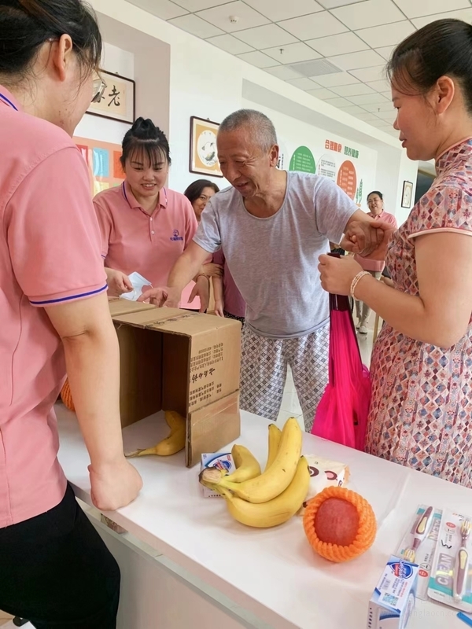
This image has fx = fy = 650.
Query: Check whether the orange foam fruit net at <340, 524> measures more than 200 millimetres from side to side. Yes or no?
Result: No.
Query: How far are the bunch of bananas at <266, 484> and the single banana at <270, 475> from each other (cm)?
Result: Approximately 2.2 centimetres.
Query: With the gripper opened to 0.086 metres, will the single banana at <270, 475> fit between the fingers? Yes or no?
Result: Yes.
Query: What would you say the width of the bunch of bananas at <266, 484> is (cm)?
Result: Approximately 16.5 centimetres.
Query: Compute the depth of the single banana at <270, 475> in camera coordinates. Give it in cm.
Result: Approximately 108.5 centimetres.
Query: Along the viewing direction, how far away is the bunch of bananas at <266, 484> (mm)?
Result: Approximately 1067 millimetres.
